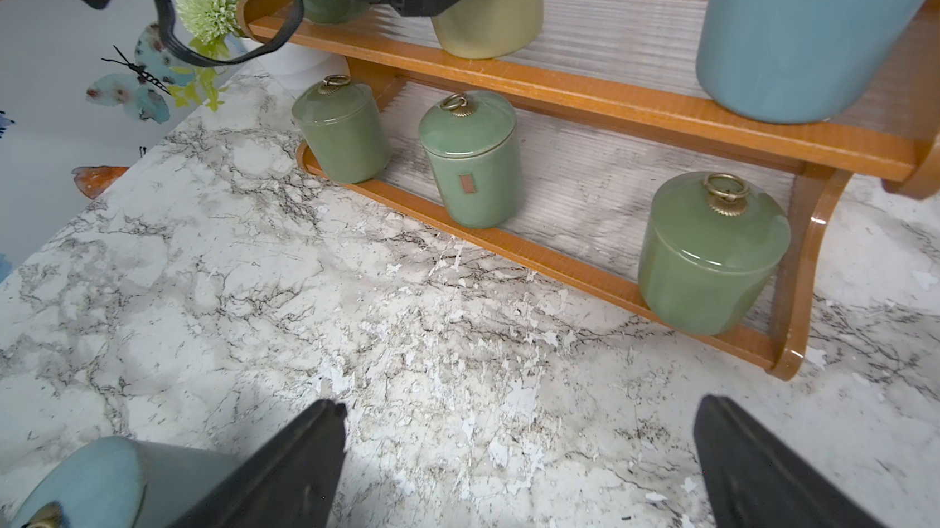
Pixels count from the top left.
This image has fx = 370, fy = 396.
If only the right half of the picture were blacked out, would the sage green canister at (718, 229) be mostly blacked out too? yes
If x were measured leftward from the right edge, which of the sage green canister and the image centre would have the higher x, the centre or the object? the centre
